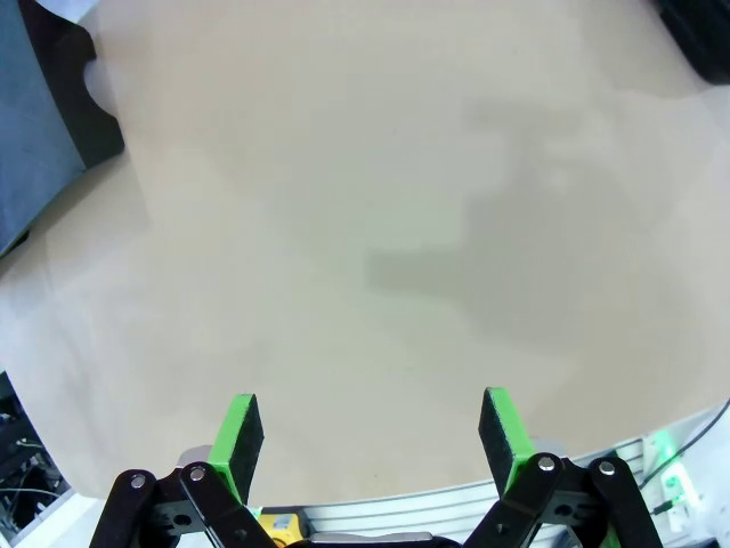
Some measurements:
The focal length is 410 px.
<question>Could you estimate how far the spot at column 633, row 466 is from the camera? (in millimeters)</question>
<answer>approximately 424 mm</answer>
<question>How much farther from the camera is the spot at column 156, row 316 than the spot at column 700, row 96? (in millimeters)</question>
<answer>approximately 161 mm</answer>
<question>Would you say the spot at column 399, row 77 is behind the spot at column 374, row 458, depth-wise, from the camera's view? True or false?</question>
<answer>false</answer>
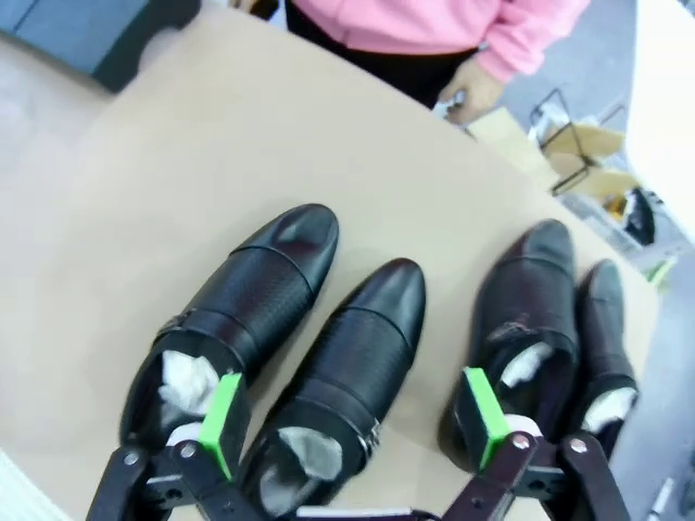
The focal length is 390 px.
<question>Could you estimate how far the spot at column 580, row 410 is from the camera? (in millimeters)</question>
<answer>approximately 283 mm</answer>
<question>How much farther from the camera is the spot at column 418, row 379 than the spot at column 249, row 278? (in millimeters)</question>
<answer>approximately 54 mm</answer>
<question>Would you say the spot at column 215, row 128 is behind the spot at column 180, row 370, depth-wise, from the camera's view? True or false?</question>
<answer>true</answer>
